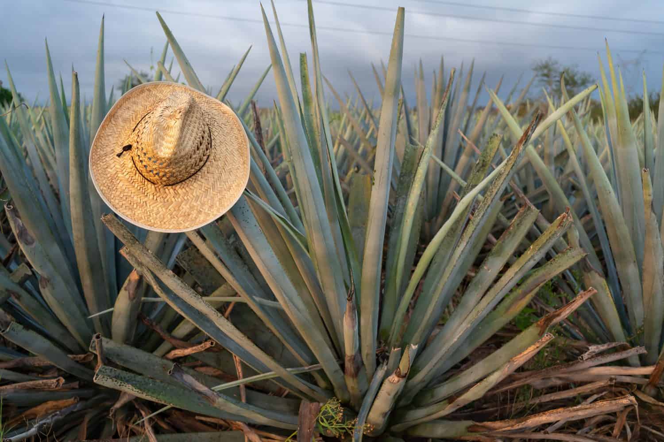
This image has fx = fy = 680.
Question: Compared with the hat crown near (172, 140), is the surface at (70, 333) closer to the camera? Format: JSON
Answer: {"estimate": false}

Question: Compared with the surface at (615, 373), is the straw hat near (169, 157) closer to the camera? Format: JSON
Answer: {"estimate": true}

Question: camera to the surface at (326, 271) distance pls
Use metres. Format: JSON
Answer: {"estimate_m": 1.467}

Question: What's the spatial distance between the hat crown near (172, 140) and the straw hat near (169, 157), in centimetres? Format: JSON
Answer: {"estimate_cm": 3.7}

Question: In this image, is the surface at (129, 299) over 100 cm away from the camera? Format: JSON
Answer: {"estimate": true}

